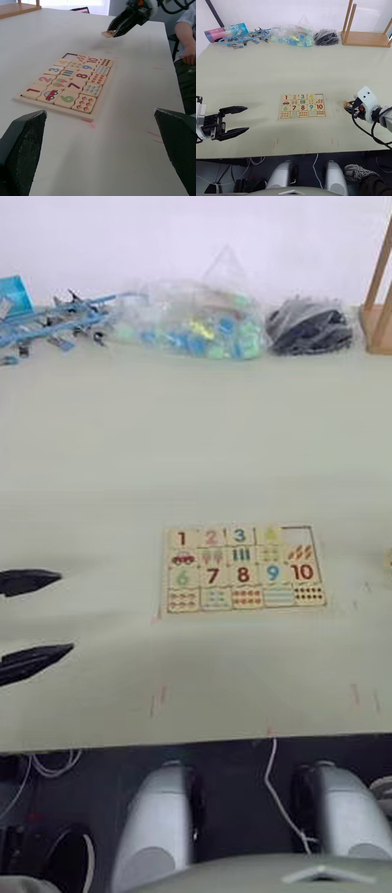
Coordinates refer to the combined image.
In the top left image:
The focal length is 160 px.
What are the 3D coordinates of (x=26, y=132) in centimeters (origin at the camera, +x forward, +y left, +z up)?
(6.8, 3.1, -1.5)

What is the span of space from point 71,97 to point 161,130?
0.168 m

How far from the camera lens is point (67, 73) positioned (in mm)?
304

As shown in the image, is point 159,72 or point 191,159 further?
point 159,72

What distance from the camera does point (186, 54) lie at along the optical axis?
2.962ft

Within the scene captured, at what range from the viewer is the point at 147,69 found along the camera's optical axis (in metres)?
0.357

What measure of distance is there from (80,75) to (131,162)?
18.2 cm

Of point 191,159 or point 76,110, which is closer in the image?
point 191,159

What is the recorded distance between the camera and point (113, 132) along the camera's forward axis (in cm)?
20.4

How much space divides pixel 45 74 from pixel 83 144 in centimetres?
17.1

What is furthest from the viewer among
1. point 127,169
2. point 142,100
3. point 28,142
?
point 142,100

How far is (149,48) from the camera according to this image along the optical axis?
18.15 inches

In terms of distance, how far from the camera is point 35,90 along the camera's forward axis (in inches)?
9.85

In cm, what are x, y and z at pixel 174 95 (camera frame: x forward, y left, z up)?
(28.6, -13.2, 0.5)

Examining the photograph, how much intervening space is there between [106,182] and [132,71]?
0.792 feet

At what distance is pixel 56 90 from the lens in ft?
0.840

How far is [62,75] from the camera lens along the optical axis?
29.5cm
